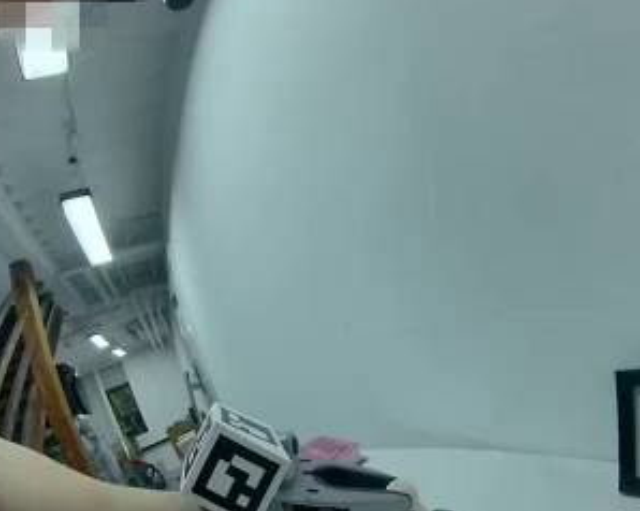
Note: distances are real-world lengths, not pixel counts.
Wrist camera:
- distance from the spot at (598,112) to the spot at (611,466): 330mm
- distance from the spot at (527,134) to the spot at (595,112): 65mm
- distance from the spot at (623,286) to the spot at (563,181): 106mm
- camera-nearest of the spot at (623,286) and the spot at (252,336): The spot at (623,286)
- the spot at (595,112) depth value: 207mm
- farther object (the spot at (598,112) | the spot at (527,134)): The spot at (527,134)
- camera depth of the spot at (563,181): 237mm
